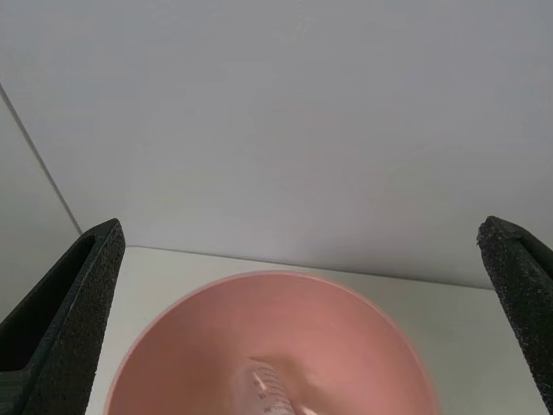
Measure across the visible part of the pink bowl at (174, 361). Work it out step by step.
Real span ≈ 14.6 cm
Edges: (114, 379), (428, 378)
Apparent span = √((428 − 114)² + (379 − 378)²) = 314 px
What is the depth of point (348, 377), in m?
0.256
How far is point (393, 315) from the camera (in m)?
0.312
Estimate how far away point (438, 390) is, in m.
0.275
